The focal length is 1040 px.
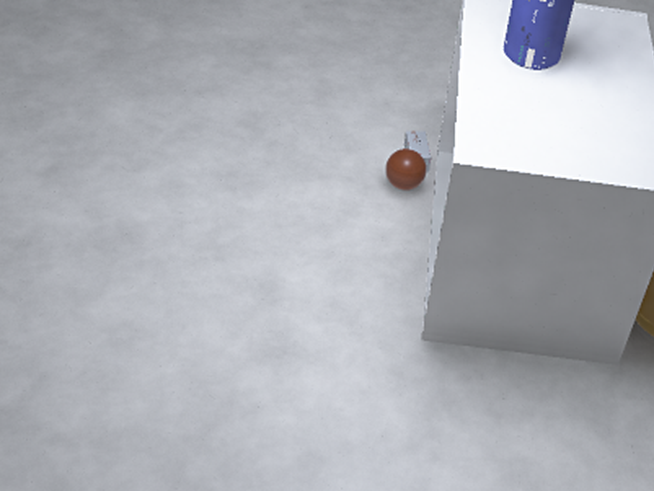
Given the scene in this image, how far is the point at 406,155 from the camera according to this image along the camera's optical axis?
1.40 metres

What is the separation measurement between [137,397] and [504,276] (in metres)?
0.42

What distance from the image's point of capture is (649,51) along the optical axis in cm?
124.0

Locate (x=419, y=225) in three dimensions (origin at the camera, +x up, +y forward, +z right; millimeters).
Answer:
(26, 1385, 124)

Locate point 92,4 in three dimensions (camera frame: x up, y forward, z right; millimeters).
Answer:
(389, 1729, -374)

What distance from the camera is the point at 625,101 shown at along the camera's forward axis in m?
1.16

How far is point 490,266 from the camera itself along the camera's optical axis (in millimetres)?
1142

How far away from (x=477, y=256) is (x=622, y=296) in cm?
17.4

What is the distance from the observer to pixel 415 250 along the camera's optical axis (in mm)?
1350

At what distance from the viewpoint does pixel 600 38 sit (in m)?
1.25

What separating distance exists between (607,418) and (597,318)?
4.48 inches

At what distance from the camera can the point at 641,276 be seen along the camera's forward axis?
3.682ft

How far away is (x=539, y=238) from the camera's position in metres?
1.10
